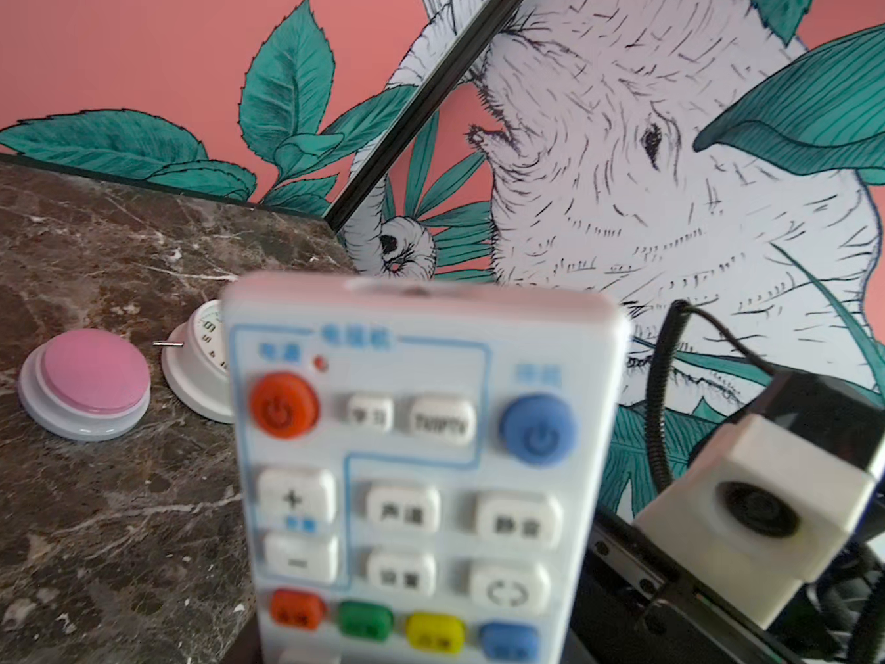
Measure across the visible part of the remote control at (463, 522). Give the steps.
True size ≈ 4.6 cm
Opposite edges: (246, 522), (590, 522)
Size in the image = 590 - 246 = 344 px
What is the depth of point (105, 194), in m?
0.491
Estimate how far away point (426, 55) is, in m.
0.724
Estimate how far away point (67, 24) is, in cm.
41.2
